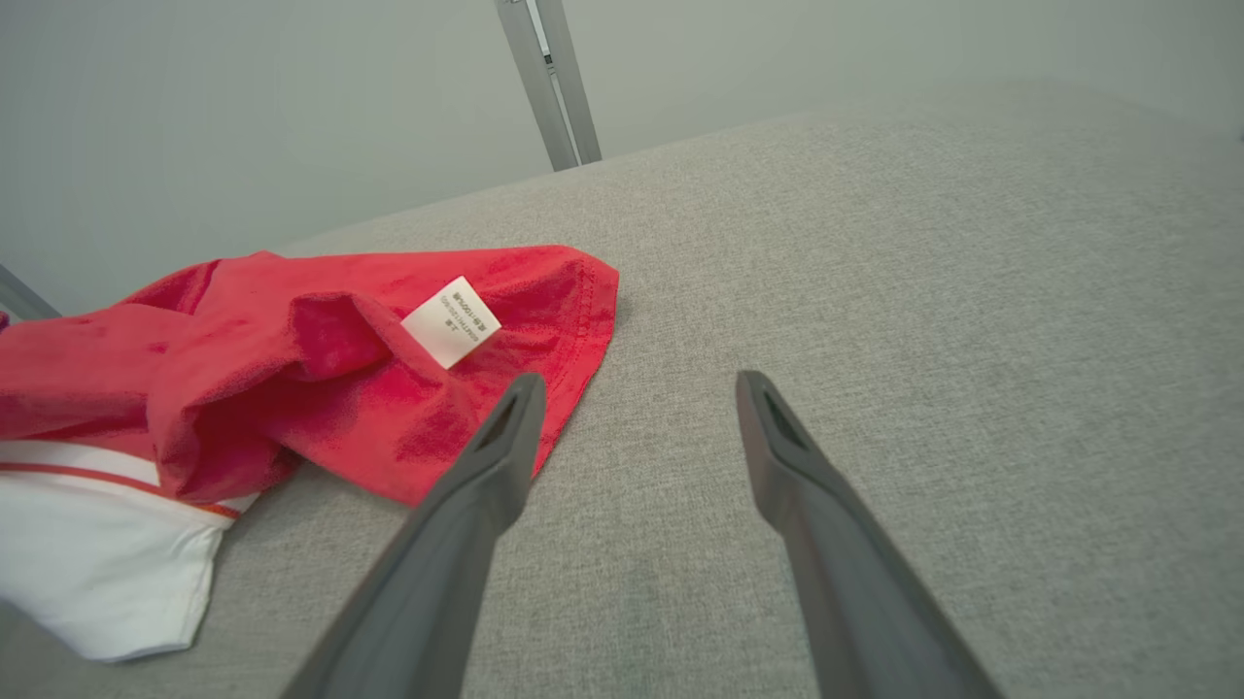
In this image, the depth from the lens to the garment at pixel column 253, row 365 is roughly 16.0 cm.
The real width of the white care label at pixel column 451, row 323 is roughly 2.9 cm.
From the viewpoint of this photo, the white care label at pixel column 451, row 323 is 18.8 cm away.
